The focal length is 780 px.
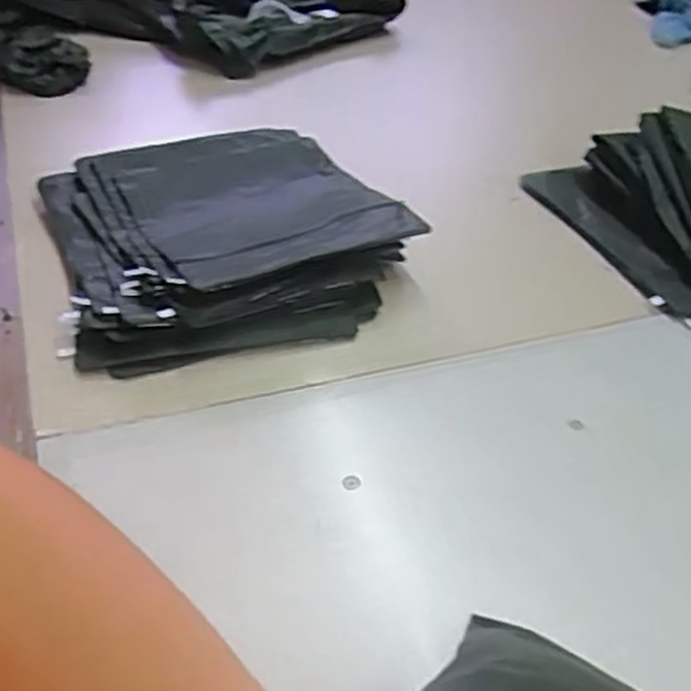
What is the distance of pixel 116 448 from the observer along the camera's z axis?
0.65m

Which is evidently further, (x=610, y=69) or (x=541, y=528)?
(x=610, y=69)

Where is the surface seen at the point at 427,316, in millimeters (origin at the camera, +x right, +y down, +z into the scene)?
(86, -31, 814)

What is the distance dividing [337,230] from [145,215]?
225 millimetres

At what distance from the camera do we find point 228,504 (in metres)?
0.61

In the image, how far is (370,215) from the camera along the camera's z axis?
84.4cm

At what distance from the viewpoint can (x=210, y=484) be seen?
626 millimetres

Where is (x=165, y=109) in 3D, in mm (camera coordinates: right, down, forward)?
(-269, -352, 1172)

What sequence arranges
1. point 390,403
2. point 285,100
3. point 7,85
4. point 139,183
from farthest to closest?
point 285,100 > point 7,85 > point 139,183 > point 390,403

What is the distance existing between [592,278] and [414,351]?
253mm

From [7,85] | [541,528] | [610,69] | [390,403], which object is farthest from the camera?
[610,69]

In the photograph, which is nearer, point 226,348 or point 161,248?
point 226,348

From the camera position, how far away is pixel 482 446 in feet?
2.19

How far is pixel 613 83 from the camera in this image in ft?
5.11

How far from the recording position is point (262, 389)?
714 millimetres

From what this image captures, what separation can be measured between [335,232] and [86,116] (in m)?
0.54

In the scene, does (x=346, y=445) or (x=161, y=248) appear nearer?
(x=346, y=445)

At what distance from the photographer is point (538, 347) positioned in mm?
789

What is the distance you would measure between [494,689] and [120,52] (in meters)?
1.17

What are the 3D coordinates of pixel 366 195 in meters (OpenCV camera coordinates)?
(0.025, -0.178, 0.923)

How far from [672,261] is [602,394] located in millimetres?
246

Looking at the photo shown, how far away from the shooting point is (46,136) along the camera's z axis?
1.18 metres

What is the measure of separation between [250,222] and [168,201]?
4.08 inches
